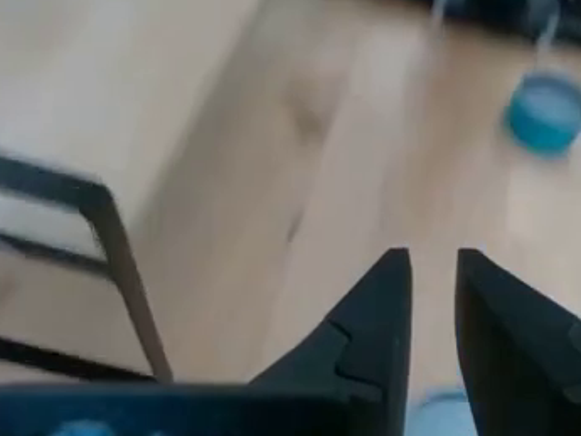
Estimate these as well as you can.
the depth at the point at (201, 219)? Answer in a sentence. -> Measured from the camera, the point at (201, 219) is 0.363 metres away.
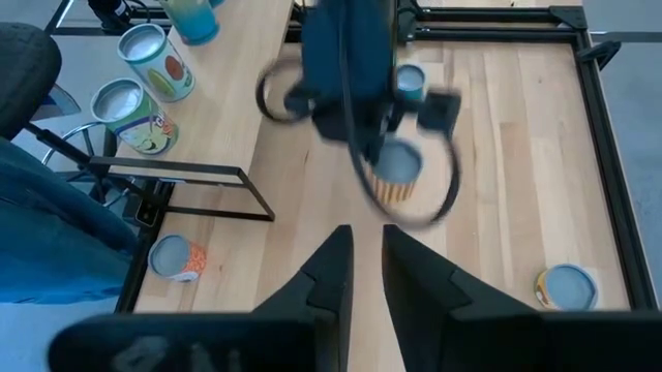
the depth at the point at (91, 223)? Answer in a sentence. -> Measured from the camera, the point at (91, 223) is 1.023 metres away.
